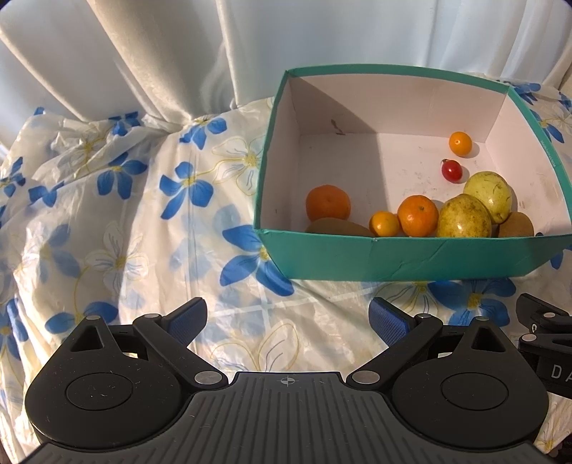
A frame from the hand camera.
the surface at (x=433, y=327) further from lens than the surface at (x=277, y=187)
A. Yes
B. No
B. No
The surface at (x=439, y=74) and the surface at (x=56, y=214): which of them is farther from the lens?
A. the surface at (x=439, y=74)
B. the surface at (x=56, y=214)
B. the surface at (x=56, y=214)
What's the distance to the surface at (x=462, y=300) from the camera position?
A. 45.0 centimetres
B. 5.2 centimetres
C. 10.7 centimetres
D. 21.9 centimetres
D. 21.9 centimetres
